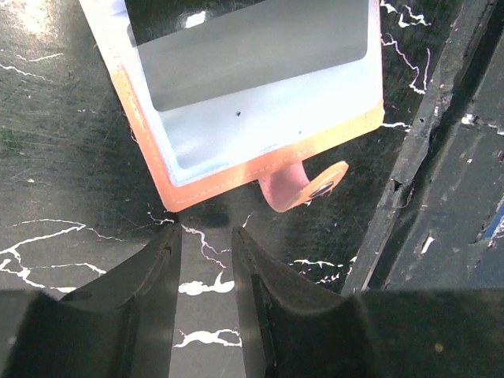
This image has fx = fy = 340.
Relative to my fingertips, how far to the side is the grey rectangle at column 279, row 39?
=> right: 2.7cm
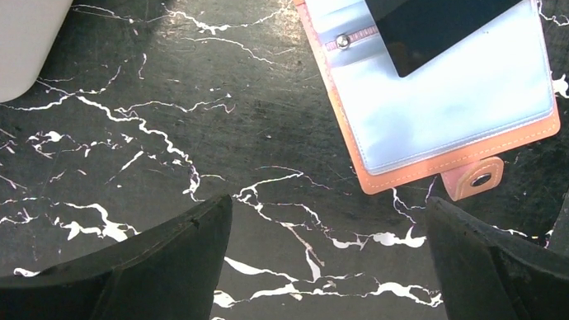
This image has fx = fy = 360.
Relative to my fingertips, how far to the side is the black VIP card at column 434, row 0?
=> right: 4.2cm
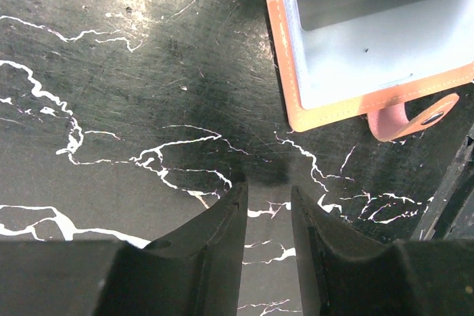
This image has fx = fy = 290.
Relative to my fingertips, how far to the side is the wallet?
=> right: 5.0cm
